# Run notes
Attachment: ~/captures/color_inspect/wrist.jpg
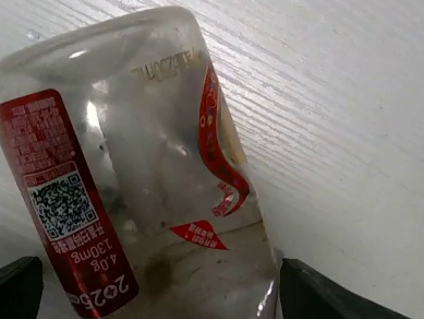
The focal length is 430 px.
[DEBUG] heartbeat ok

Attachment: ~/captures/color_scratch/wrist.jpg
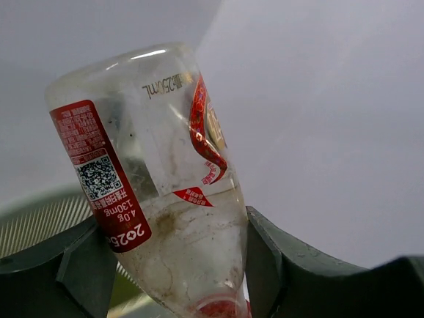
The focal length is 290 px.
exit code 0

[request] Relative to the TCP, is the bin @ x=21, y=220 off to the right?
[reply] No
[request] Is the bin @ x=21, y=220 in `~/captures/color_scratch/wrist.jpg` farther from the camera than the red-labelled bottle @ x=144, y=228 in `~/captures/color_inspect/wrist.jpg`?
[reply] Yes
